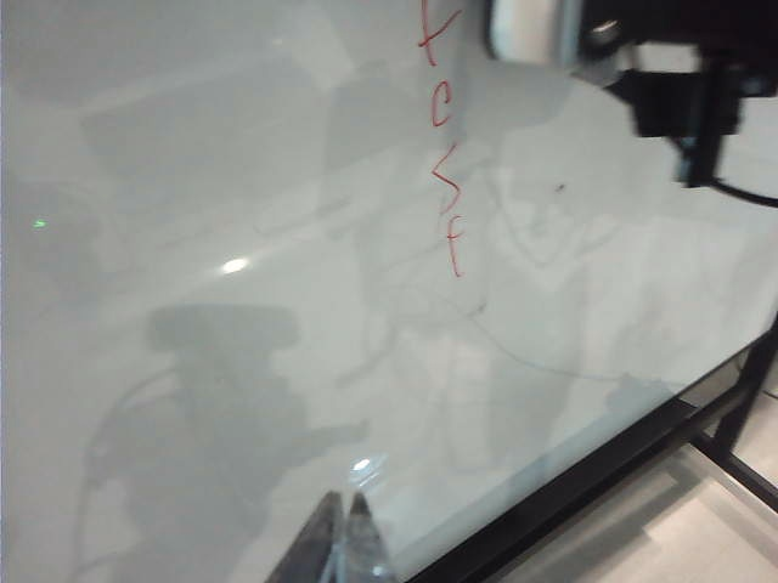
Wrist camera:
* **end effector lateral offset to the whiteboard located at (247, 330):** left: 8.9 cm
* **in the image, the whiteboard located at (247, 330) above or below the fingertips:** above
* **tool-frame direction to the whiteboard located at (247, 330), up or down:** down
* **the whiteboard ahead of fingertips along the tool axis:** 22.7 cm
